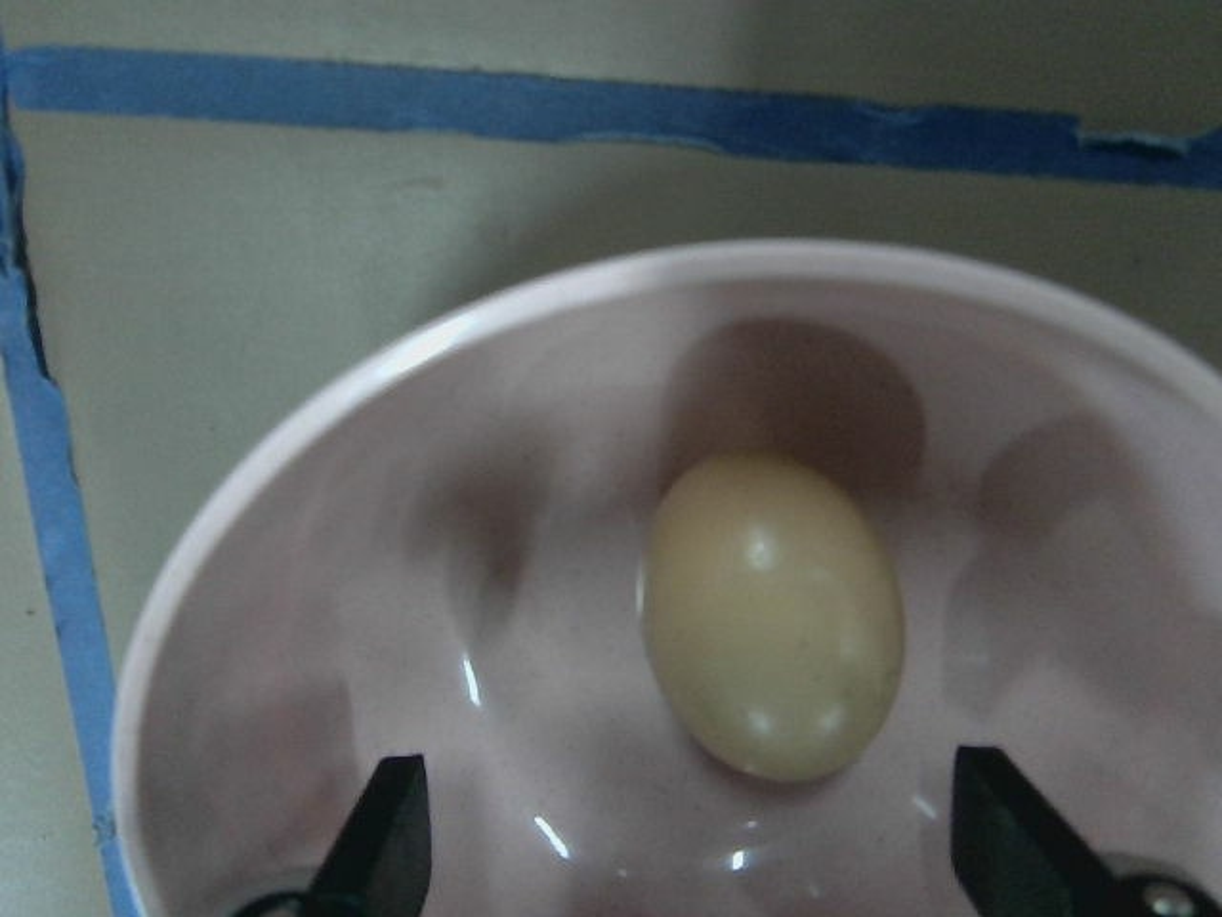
Does the egg stretch wider than 4.1 inches? (Y/N)
N.
Estimate the true distance between the pink bowl located at [247, 575] and the egg located at [770, 614]. No need to be exact. Say it as you would aloud.
Three inches.
